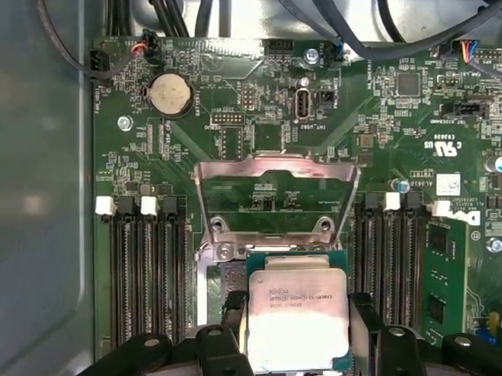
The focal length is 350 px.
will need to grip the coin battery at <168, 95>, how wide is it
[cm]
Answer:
It's about 2.1 cm across.
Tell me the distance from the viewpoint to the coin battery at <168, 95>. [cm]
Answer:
Close to 17.1 cm.
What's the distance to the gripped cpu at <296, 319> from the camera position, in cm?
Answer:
Roughly 14.7 cm.
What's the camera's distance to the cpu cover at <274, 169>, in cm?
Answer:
Approximately 18.0 cm.
